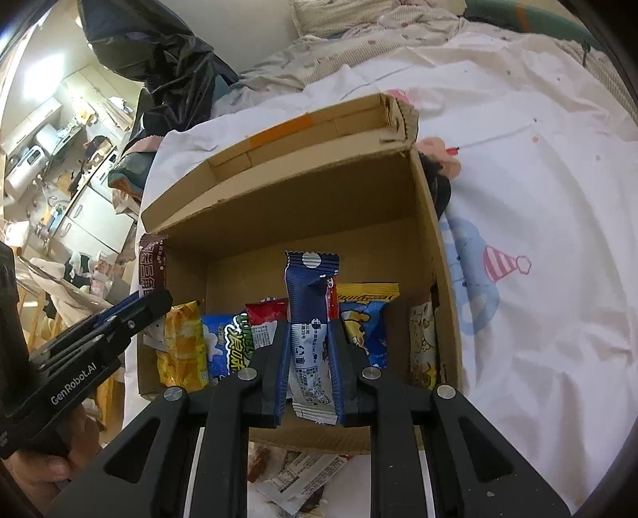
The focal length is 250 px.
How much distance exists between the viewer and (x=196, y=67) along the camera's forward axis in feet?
1.705

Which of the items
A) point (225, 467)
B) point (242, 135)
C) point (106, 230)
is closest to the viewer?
point (225, 467)

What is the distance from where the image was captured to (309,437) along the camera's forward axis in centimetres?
13.2

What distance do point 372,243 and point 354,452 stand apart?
0.187 metres

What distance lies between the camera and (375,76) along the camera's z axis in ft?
1.533

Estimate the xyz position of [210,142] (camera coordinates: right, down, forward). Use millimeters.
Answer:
(-256, -319, 543)

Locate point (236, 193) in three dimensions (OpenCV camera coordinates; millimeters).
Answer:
(-60, -60, 192)

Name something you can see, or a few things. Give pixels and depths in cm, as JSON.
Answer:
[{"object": "upright dark-blue snack packet", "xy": [311, 318], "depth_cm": 11.7}]

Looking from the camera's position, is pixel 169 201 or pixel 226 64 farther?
pixel 226 64

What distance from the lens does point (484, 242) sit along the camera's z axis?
19.7 centimetres

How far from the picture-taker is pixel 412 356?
18.3cm

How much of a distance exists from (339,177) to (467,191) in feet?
0.555

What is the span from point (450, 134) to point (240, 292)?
364 mm

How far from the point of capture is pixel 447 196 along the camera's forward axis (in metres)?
0.236

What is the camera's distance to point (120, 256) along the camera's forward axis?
79.20 inches

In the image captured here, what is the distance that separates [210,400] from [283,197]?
161mm

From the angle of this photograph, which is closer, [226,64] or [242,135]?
[242,135]

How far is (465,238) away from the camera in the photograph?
0.695 feet
